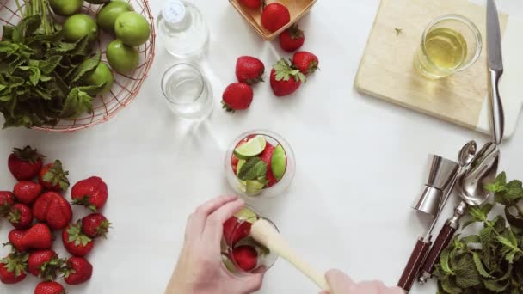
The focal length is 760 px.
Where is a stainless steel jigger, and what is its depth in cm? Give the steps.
Location: (436, 185)
Edges: (424, 212), (447, 159)
Size in pixels = sqrt((447 - 424)^2 + (212 - 159)^2) = 58 px
True size: about 7.4 cm
Depth = focal length * true size / size in pixels = 760 * 7.4 / 58 = 97.0 cm
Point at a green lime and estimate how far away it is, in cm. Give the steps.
Location: (132, 28)
Edges: (116, 18), (148, 39)
Size in pixels = sqrt((148 - 116)^2 + (39 - 18)^2) = 38 px
True size: about 4.5 cm
Depth = focal length * true size / size in pixels = 760 * 4.5 / 38 = 90.0 cm
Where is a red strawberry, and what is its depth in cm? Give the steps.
Location: (267, 161)
Edges: (267, 143), (270, 186)
Size in pixels = sqrt((270 - 267)^2 + (186 - 143)^2) = 43 px
True size: about 5.4 cm
Depth = focal length * true size / size in pixels = 760 * 5.4 / 43 = 95.4 cm
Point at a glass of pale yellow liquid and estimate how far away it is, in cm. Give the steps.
Location: (448, 46)
Edges: (419, 71), (475, 25)
Size in pixels = sqrt((475 - 419)^2 + (71 - 25)^2) = 72 px
True size: about 9.1 cm
Depth = focal length * true size / size in pixels = 760 * 9.1 / 72 = 96.1 cm
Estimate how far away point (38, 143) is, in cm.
98.5
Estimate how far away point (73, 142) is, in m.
0.985
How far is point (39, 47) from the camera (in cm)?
89.1
